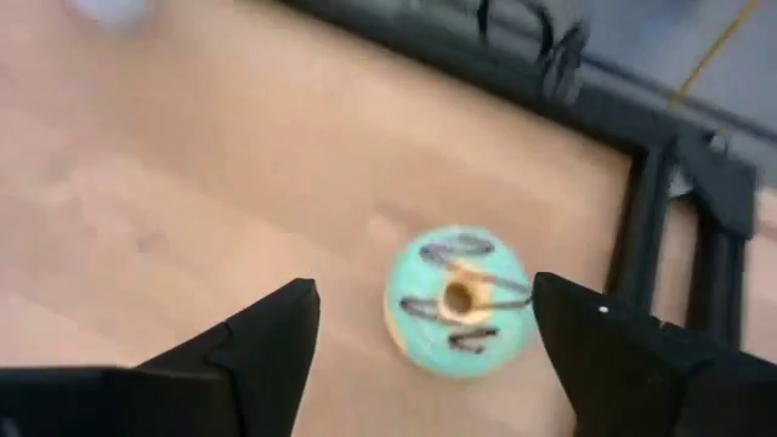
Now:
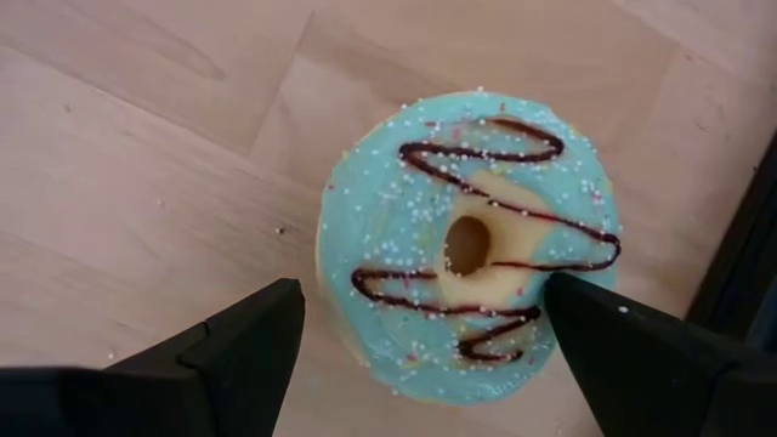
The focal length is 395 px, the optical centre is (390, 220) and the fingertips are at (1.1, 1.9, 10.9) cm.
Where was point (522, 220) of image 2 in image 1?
[480, 282]
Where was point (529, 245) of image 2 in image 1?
[487, 295]
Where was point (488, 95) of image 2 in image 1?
[459, 227]
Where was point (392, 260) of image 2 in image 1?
[416, 296]
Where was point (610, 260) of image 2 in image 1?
[528, 299]
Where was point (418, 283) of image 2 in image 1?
[428, 305]
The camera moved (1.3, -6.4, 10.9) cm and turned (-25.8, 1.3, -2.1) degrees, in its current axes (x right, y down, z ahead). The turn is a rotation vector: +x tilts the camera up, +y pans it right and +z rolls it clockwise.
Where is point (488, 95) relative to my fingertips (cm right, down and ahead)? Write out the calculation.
Same point in image 1: (459, 227)
Lens distortion: small
With the camera's turn undone = (459, 227) rotated by (25.8, -1.3, 2.1) degrees = (459, 41)
Parallax in y = 41 − 95 = -54 px
Pixels from centre = 41 − 220 = -179 px
Depth = (focal length × move down − pixels from centre × move ahead) ÷ parallax = (395 × (-6.4) − (-179) × 10.9) ÷ (-54) = (-2528 − (-1951.1)) ÷ (-54) = -576.9 ÷ (-54) = 10.7 cm
Right of the camera = (x − centre x) × depth ÷ focal length = (488 − 390) × 10.7 ÷ 395 = 2.7 cm
Down from the camera = (y − centre y) × depth ÷ focal length = (95 − 220) × 10.7 ÷ 395 = -3.4 cm
Offset = (right, down, depth) − fingertips = (2.7, -3.4, 10.7) − (1.1, 1.9, 10.9) = (1.6, -5.3, -0.2) cm
Would closing now pinch that exact spot? no
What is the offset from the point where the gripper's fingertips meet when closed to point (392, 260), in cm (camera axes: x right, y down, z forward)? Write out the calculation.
Same point in image 1: (416, 296)
Lens distortion: small
With the camera's turn undone = (416, 296) rotated by (25.8, -1.3, 2.1) degrees = (408, 116)
Parallax in y = 116 − 260 = -144 px
Pixels from centre = 116 − 220 = -104 px
Depth = (focal length × move down − pixels from centre × move ahead) ÷ parallax = (395 × (-6.4) − (-104) × 10.9) ÷ (-144) = (-2528 − (-1133.6)) ÷ (-144) = -1394.4 ÷ (-144) = 9.7 cm
Right of the camera = (x − centre x) × depth ÷ focal length = (392 − 390) × 9.7 ÷ 395 = 0.0 cm
Down from the camera = (y − centre y) × depth ÷ focal length = (260 − 220) × 9.7 ÷ 395 = 1.0 cm
Offset = (right, down, depth) − fingertips = (0.0, 1.0, 9.7) − (1.1, 1.9, 10.9) = (-1.1, -0.9, -1.2) cm
Would closing now pinch that exact spot? maybe
